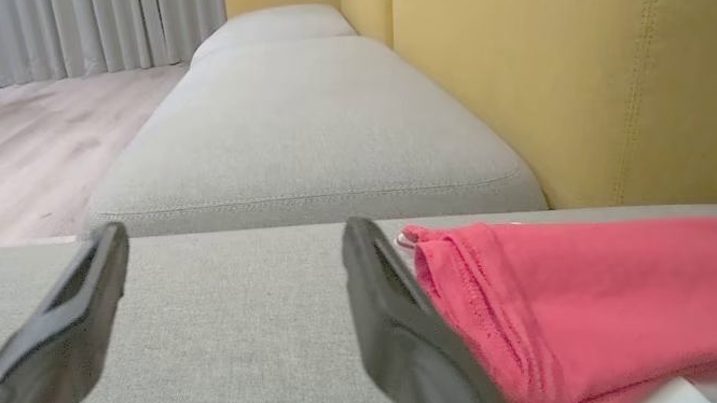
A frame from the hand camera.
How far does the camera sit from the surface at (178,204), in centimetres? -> 58.7 centimetres
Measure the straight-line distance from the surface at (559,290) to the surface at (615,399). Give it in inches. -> 1.9 inches
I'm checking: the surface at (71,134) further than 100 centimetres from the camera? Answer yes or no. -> Yes
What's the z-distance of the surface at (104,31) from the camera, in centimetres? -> 336.0 centimetres
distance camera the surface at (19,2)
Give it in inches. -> 125.5 inches
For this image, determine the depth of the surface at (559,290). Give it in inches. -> 9.6 inches
